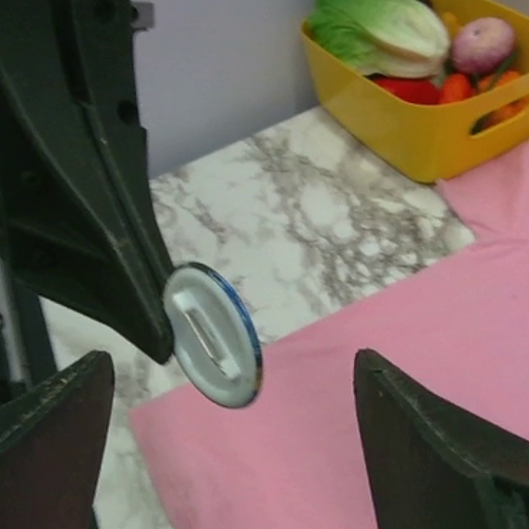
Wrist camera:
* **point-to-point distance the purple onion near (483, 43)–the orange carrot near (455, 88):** 2.2 in
